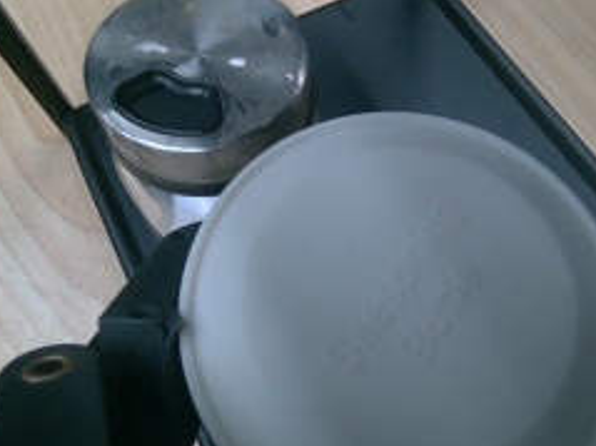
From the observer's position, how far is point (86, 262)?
24.4 cm

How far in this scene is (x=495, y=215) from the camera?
78 mm

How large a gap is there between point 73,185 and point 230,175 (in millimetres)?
153

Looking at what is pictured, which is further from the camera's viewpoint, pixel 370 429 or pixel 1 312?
pixel 1 312

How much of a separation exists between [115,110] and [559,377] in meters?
0.110

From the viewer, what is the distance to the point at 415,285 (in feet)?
0.244

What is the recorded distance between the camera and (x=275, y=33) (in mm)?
139

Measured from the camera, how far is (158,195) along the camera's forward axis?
0.455 feet

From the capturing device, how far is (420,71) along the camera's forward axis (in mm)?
269

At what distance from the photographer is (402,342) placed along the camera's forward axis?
2.80 inches

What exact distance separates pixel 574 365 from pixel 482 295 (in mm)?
15

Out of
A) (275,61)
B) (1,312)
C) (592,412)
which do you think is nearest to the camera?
(592,412)

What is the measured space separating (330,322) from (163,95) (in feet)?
0.270

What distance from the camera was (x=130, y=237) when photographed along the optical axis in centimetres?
23.5

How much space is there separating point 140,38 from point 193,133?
0.031 m

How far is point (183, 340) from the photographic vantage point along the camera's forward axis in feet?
0.245

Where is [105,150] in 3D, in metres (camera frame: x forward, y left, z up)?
(0.253, 0.087, 0.033)

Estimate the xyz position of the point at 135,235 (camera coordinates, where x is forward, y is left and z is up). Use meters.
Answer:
(0.236, 0.069, -0.005)

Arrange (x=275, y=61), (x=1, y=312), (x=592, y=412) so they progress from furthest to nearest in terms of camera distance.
(x=1, y=312), (x=275, y=61), (x=592, y=412)

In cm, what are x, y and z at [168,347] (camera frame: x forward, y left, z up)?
(7.3, 1.7, -1.6)

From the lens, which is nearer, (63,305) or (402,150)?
(402,150)

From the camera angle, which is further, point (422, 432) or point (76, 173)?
point (76, 173)

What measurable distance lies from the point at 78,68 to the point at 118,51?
0.171 metres
